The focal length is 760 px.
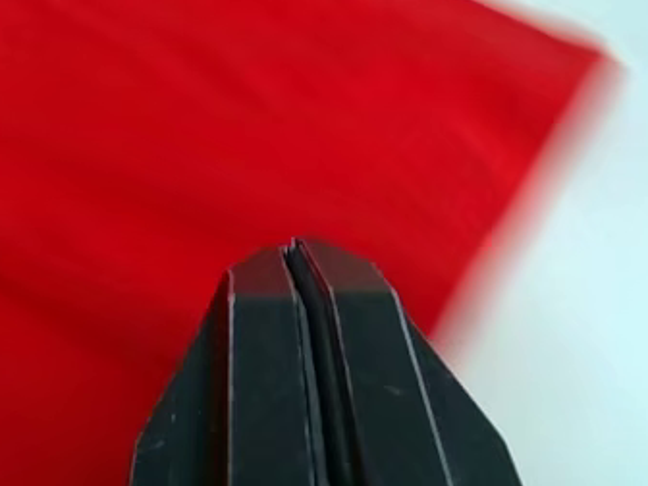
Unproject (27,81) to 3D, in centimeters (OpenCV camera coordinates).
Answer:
(-7.4, -4.0, 18.1)

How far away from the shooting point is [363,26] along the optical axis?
0.231 meters

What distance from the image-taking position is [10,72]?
0.181 m

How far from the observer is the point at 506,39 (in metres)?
0.242

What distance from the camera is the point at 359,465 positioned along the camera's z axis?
0.059m

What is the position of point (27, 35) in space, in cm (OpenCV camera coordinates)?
(-8.0, -5.6, 19.5)

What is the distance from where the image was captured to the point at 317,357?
2.69 inches

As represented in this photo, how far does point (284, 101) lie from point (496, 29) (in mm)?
86

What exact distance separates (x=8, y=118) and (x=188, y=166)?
0.043m

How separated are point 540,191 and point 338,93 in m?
0.061

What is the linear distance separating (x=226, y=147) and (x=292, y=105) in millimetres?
28

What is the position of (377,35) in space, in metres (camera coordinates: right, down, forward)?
(0.016, -0.063, 0.229)

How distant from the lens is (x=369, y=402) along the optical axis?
2.49 inches

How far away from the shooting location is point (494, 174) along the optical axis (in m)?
0.188

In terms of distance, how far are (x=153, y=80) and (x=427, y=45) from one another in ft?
0.277

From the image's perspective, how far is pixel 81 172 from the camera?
163mm

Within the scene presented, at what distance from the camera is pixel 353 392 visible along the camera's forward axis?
6.3 centimetres
